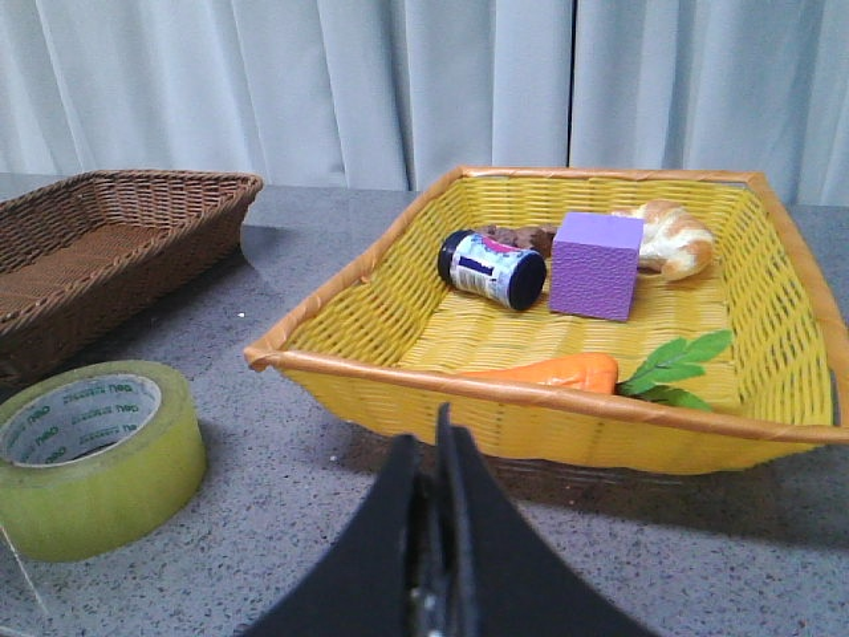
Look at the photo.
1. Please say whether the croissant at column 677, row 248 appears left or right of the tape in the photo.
right
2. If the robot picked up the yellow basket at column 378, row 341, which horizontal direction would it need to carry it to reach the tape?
left
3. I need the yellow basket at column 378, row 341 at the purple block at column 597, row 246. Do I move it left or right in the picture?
right
